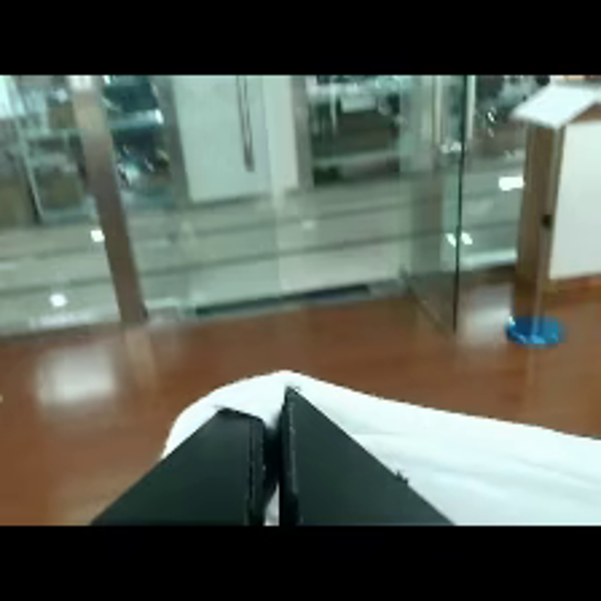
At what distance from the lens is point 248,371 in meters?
1.393

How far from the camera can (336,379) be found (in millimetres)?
1332
